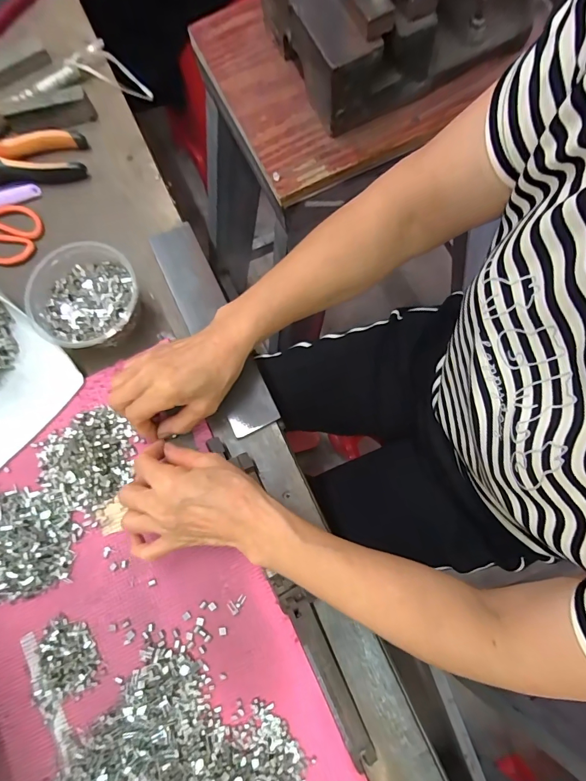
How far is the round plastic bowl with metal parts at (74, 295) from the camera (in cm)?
39.6
